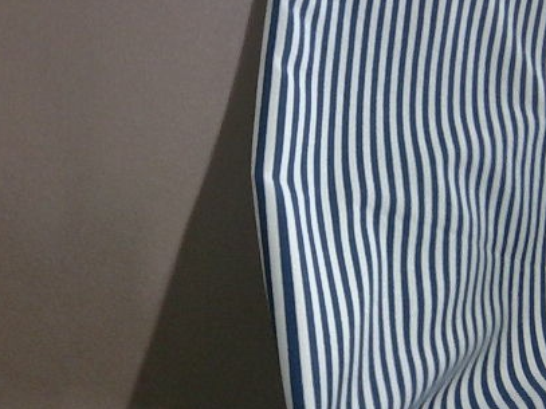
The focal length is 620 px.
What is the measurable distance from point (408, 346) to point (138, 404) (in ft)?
0.316

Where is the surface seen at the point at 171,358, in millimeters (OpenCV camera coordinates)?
(-33, 50, 203)

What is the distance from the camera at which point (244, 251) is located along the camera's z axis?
0.711 feet

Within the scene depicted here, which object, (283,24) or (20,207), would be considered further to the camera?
(283,24)

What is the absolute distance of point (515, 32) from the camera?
26.7 cm

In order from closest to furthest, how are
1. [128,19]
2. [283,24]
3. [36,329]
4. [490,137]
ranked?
[36,329], [128,19], [283,24], [490,137]

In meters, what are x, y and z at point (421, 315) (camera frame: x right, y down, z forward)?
(0.055, 0.041, 0.233)

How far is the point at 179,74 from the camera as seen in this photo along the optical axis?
8.47 inches

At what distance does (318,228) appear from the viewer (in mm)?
218

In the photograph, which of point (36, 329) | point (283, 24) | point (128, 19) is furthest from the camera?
point (283, 24)

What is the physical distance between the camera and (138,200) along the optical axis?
205mm

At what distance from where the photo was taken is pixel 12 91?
19.3cm

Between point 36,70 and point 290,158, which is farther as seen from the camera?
point 290,158

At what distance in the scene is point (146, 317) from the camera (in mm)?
201

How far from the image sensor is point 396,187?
0.776 ft

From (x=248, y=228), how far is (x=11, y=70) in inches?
3.63

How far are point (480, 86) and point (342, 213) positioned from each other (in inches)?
3.44

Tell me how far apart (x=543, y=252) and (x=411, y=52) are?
4.05 inches

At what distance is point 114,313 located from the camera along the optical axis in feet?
0.648

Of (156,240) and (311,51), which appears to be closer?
(156,240)

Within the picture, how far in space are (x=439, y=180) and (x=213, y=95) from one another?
0.094 meters

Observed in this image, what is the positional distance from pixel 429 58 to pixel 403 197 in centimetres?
6.0

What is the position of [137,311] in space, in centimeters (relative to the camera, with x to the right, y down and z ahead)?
(-4.3, 3.4, 20.0)
